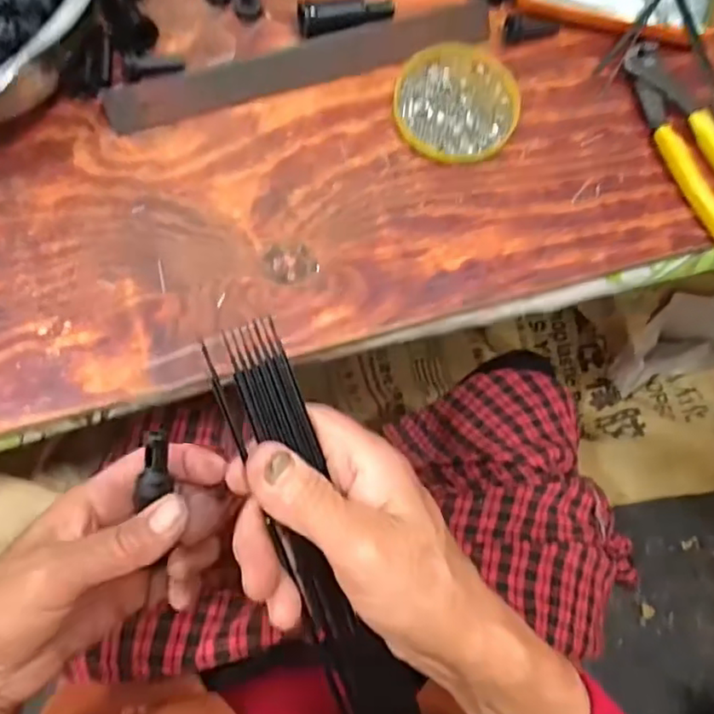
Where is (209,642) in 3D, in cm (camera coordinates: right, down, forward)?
(-10.2, 19.6, 42.3)

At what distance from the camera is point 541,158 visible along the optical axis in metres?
0.417

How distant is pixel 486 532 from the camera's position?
1.686 feet

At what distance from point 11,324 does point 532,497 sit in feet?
1.359

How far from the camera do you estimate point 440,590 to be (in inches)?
9.50

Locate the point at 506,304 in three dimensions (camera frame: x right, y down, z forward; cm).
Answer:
(10.1, -3.5, 41.4)

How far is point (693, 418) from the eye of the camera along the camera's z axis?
43.38 inches

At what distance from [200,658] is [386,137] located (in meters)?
0.375

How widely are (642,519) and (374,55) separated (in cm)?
98.8

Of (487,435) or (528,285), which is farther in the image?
(487,435)

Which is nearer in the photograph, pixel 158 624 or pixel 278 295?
pixel 278 295

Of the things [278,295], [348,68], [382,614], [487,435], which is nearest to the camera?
[382,614]

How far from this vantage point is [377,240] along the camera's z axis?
393 millimetres

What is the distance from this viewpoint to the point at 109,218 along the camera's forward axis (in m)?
0.388

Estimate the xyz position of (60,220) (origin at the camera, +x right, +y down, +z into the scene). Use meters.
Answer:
(-0.186, -0.086, 0.386)

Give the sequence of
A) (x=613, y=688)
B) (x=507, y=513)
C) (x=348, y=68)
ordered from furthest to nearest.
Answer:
1. (x=613, y=688)
2. (x=507, y=513)
3. (x=348, y=68)

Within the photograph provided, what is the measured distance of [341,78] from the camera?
1.379 feet

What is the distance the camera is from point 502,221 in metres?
0.404

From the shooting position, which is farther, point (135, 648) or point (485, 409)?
point (485, 409)

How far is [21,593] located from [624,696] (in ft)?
3.510

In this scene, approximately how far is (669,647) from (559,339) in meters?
0.565

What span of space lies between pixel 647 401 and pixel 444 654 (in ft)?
3.312

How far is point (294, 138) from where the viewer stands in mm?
410
